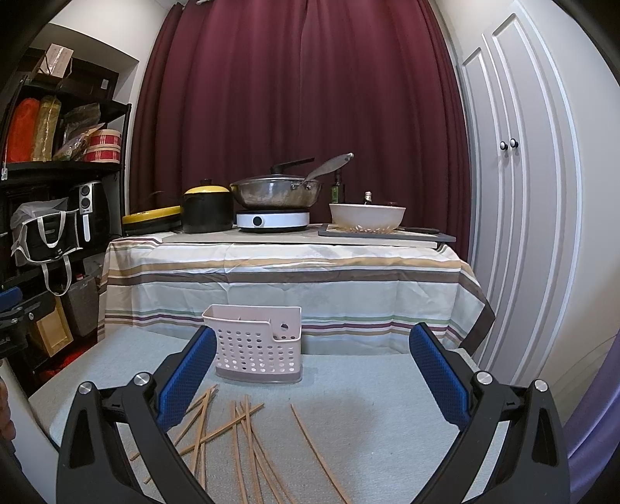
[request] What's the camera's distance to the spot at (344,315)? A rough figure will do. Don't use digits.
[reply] Fifty-nine centimetres
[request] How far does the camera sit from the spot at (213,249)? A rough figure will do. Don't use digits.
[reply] Sixty-five centimetres
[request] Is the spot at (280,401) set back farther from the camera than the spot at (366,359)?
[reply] No
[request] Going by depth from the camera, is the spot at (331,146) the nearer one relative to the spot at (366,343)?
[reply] No
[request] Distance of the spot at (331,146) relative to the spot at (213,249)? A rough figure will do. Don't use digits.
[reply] Seventy centimetres
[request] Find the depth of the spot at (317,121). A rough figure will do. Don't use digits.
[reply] Ninety-five centimetres
